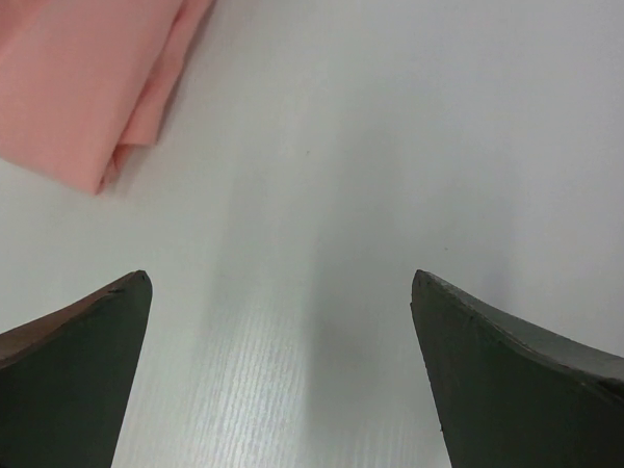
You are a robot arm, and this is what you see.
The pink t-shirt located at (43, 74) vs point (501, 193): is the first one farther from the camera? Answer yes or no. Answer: Yes.
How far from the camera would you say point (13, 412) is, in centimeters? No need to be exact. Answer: 7
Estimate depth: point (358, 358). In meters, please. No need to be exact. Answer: 0.22
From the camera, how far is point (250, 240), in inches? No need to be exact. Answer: 10
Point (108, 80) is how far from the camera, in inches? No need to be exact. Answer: 10
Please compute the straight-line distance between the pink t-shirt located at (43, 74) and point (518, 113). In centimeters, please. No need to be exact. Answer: 27
